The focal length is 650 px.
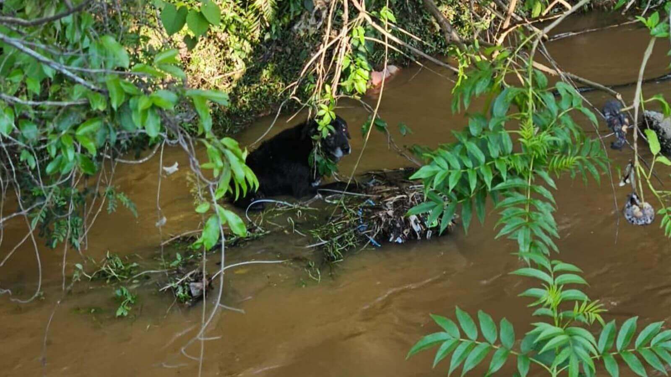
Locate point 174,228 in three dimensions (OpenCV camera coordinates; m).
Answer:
(-1.31, 0.33, 5.25)

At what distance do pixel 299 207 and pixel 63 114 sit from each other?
11.7 ft

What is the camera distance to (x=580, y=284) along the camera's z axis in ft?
14.0

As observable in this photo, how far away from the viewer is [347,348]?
3.87 metres

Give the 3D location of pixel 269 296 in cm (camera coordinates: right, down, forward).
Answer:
(-45, 73, 439)

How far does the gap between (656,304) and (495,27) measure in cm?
392

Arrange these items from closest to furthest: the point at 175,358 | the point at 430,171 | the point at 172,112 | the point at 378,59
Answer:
the point at 172,112
the point at 430,171
the point at 175,358
the point at 378,59

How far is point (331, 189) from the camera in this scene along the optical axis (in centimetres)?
564

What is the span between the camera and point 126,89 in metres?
1.80

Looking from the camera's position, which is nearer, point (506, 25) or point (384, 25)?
point (506, 25)

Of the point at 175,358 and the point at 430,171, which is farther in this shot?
the point at 175,358

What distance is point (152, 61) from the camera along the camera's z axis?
3.48m

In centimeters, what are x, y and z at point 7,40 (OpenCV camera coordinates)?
(-90, -41, 178)

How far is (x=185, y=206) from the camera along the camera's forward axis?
18.3 ft

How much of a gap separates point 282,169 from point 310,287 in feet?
4.70

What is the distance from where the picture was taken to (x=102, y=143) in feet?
6.45

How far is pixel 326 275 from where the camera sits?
459 centimetres

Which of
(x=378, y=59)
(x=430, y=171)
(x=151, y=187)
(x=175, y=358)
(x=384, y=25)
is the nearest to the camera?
(x=430, y=171)

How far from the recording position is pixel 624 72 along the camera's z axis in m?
7.65

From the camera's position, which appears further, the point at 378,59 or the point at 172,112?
the point at 378,59

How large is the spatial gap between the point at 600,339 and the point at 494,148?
2.46 ft

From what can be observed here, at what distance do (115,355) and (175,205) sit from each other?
6.43 feet

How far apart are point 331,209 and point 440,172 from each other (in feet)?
10.3
